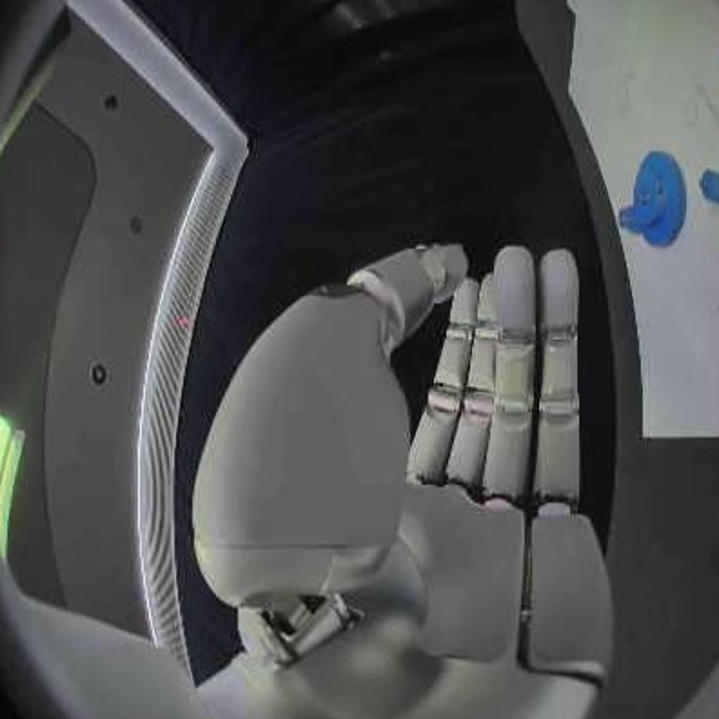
Give the depth of point (378, 146) relative to the camera. Use cm. Answer in JSON.
Answer:
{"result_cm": 79.6}
What's the depth of point (271, 178) in this frame? Use cm. Answer in JSON.
Answer:
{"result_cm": 121.6}
Estimate the camera's range to point (487, 138). Use cm. Answer in JSON.
Answer:
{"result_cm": 55.6}
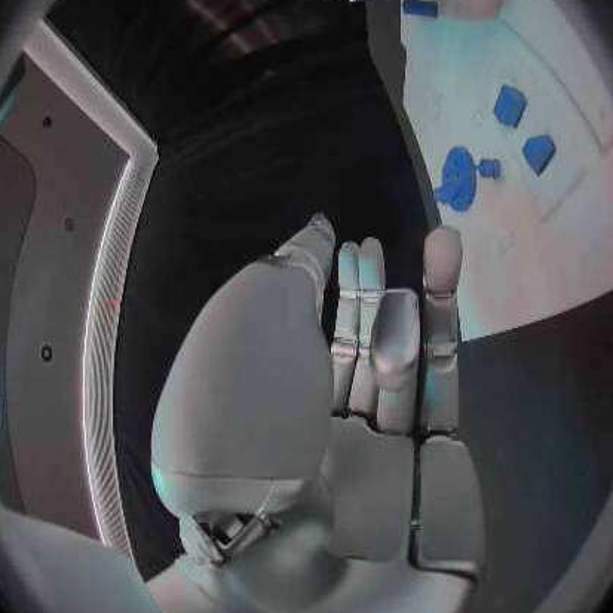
Give the depth of point (275, 106) relative to the camera. Use cm. Answer in JSON.
Answer:
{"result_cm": 86.4}
What's the depth of point (162, 293) in this frame? Use cm. Answer in JSON.
Answer:
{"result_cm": 101.4}
Estimate the camera's range to point (397, 88). Use cm. Answer in JSON.
Answer:
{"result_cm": 29.1}
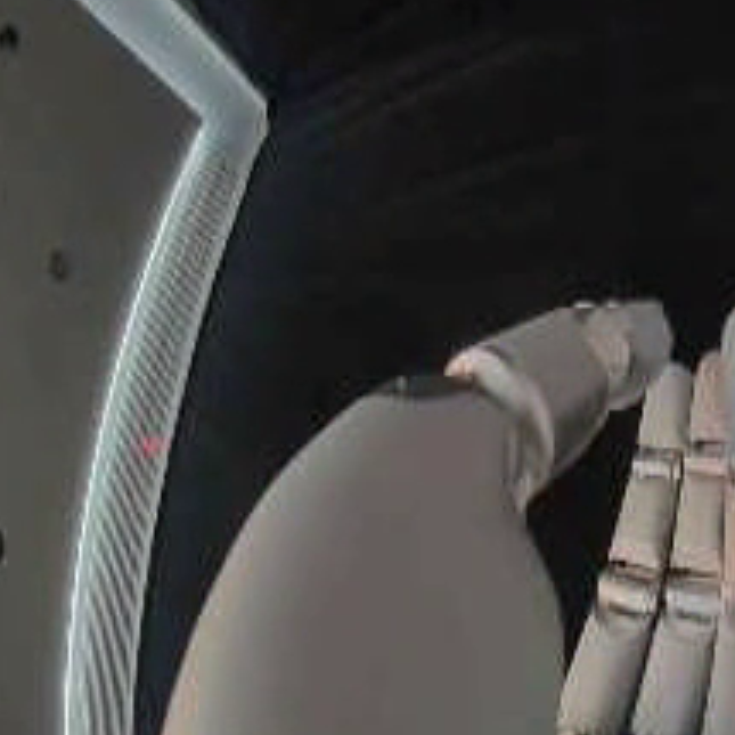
Give the depth of point (210, 66) relative to the camera. Use cm. Answer in JSON.
Answer:
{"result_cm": 175.9}
What's the depth of point (196, 169) in this frame? Use cm. Answer in JSON.
Answer:
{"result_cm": 180.1}
Estimate the camera's range to point (206, 411). Use cm. Answer in JSON.
Answer:
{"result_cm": 157.0}
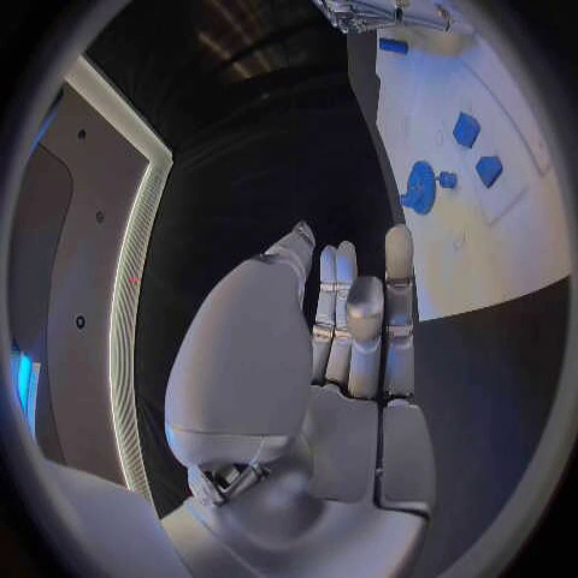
Give the depth of point (307, 149) relative to the camera. Use cm. Answer in JSON.
Answer:
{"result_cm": 72.5}
What's the depth of point (298, 158) in this frame? Use cm. Answer in JSON.
Answer:
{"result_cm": 73.9}
Estimate the camera's range to point (376, 141). Use cm. Answer in JSON.
Answer:
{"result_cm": 30.8}
